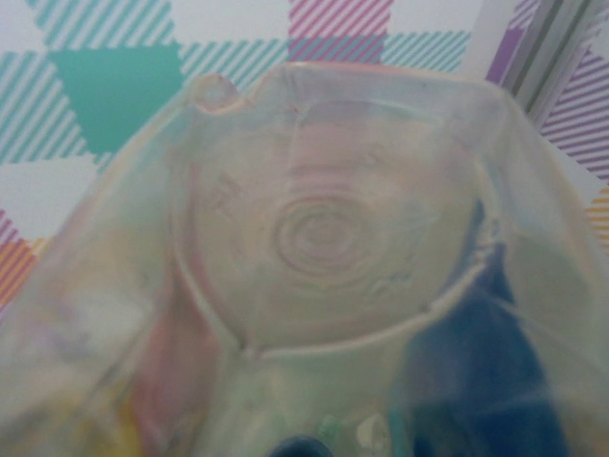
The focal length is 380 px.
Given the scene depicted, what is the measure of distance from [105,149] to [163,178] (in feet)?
0.43

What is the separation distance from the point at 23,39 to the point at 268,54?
6.68 inches

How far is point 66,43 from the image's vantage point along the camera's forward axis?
0.26 metres

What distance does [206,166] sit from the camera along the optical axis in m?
0.23

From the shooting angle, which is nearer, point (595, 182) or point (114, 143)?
point (114, 143)

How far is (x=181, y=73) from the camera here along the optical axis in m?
0.30

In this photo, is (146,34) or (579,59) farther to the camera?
(579,59)

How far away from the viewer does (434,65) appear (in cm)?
36.2

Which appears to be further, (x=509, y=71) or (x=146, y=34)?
(x=509, y=71)

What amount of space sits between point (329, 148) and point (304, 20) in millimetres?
120

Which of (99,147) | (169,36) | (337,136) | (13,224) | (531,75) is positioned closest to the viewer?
(337,136)

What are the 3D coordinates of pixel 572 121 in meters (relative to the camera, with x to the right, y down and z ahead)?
(0.265, -0.105, 0.373)

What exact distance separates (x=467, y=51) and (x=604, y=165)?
0.17 metres

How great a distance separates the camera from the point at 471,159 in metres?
0.26

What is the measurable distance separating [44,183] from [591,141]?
1.654 ft

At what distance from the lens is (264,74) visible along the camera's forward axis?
32.7 cm

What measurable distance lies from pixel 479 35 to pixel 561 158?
0.505ft

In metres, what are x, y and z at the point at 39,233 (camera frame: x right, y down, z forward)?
(-0.257, 0.005, 0.362)

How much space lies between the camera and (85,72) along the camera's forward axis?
0.28 metres

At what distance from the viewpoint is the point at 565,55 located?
357mm

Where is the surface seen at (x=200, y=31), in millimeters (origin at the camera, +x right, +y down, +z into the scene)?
(-77, -147, 279)

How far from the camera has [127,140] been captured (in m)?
0.32

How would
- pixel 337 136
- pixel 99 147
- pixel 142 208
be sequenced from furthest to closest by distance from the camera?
1. pixel 99 147
2. pixel 337 136
3. pixel 142 208
